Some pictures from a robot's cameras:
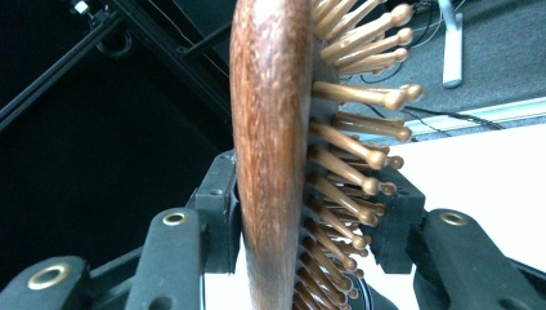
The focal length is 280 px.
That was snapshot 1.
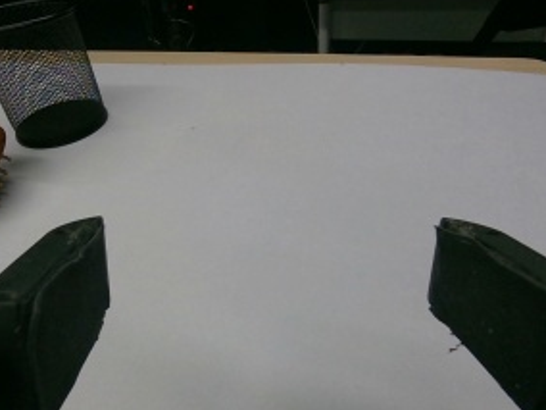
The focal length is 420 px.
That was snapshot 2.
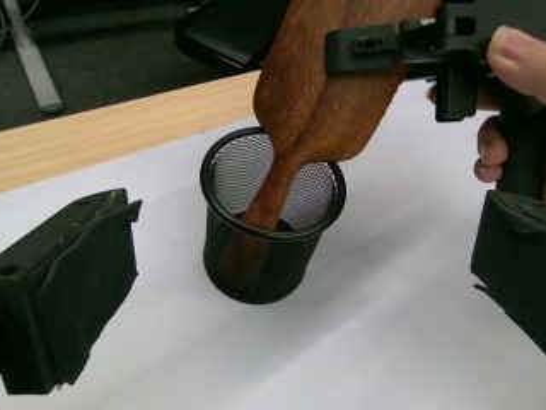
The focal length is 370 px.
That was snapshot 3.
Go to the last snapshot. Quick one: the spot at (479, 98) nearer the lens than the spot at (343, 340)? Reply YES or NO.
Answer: YES
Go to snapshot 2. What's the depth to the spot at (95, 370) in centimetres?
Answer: 17.6 cm
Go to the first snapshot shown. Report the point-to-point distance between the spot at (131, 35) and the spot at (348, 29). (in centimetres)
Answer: 140.6 cm
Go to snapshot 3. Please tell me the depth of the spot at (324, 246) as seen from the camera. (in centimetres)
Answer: 31.8 cm
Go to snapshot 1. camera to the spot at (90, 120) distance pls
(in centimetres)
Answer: 105.9 cm
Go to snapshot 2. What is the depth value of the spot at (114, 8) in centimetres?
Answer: 155.8 cm
